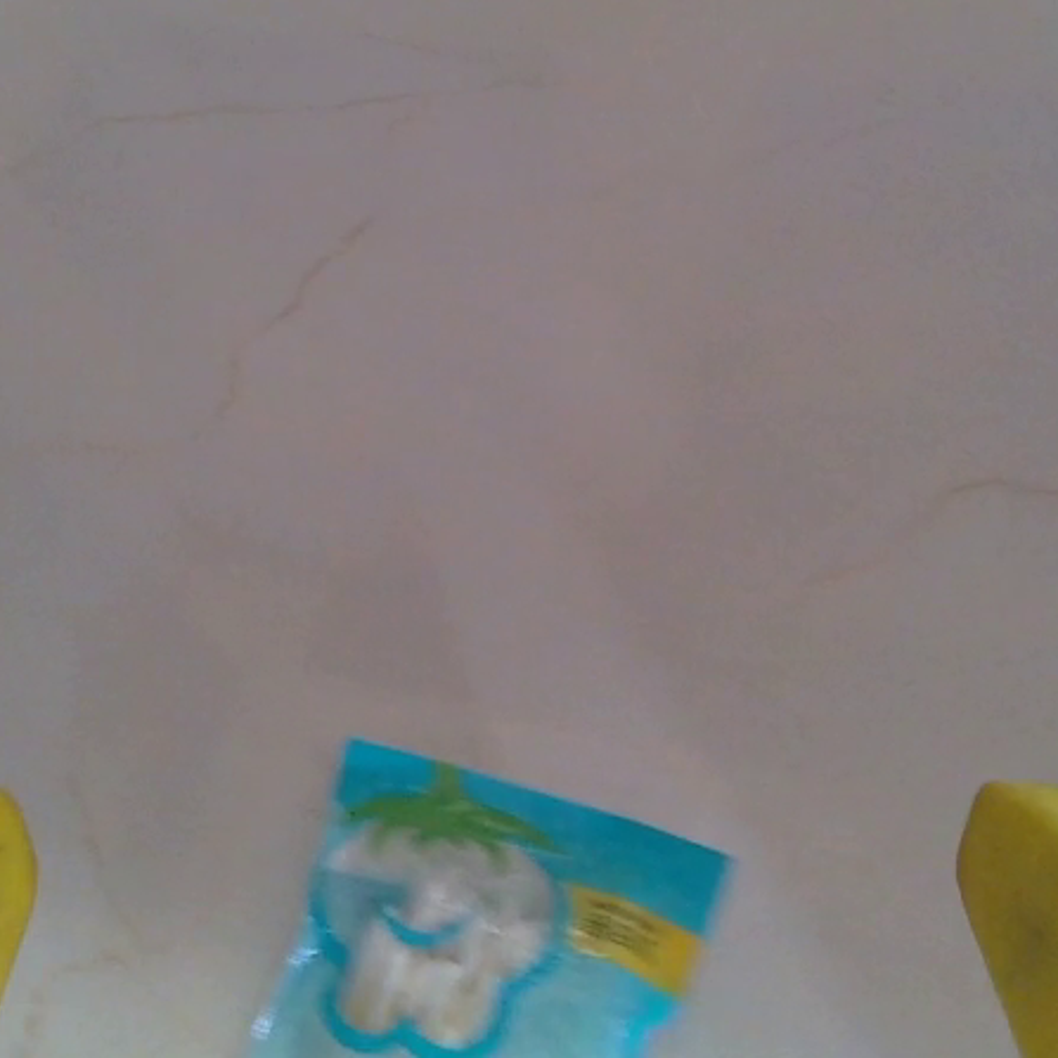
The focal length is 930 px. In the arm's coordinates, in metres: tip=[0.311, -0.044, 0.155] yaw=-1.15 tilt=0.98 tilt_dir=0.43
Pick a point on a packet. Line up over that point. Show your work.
Packet: at (495, 917)
Going straight down, the gripper lands at: (508, 937)
Gap right in the image ≈ -0.003 m
Gap up in the image ≈ 0.003 m
Image right, in the arm's axes = (cos(yaw), sin(yaw)) = (cos(-1.15), sin(-1.15)) = (0.408, -0.913)
Image up, in the arm's axes = (-sin(yaw), cos(yaw)) = (0.913, 0.408)
Move = gap right * image right + gap up * image up = -0.003 * (0.408, -0.913) + 0.003 * (0.913, 0.408) = (0.002, 0.004) m
Goal = tip + move = (0.311, -0.044) + (0.002, 0.004) = (0.313, -0.040) m
Distance to move = sqrt(0.002^2 + 0.004^2) = 0.004 m
Lined up to begin with (within 0.02 m)? 0.004 < 0.02, so yes
